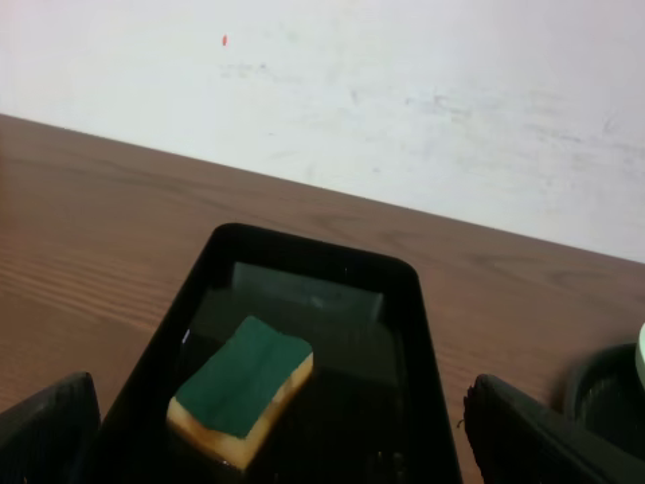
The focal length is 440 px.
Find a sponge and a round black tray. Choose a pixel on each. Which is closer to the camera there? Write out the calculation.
Sponge: at (227, 405), depth ≈ 25.4 cm
Round black tray: at (609, 408), depth ≈ 33.3 cm
Depths: 25.4 < 33.3
Closer to the camera: sponge
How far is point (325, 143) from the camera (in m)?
0.588
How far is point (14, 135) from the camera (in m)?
0.605
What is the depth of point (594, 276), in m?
0.532
